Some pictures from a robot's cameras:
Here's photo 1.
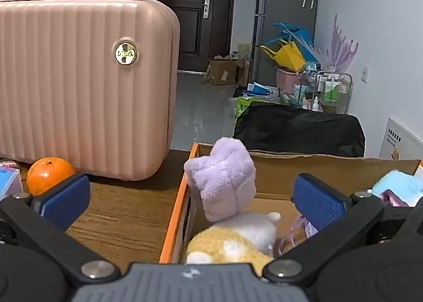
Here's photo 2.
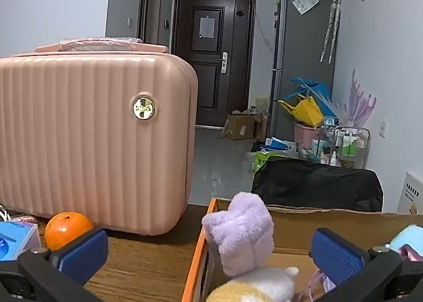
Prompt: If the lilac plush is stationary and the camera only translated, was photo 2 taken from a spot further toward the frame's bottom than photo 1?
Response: no

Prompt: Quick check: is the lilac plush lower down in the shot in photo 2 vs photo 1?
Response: yes

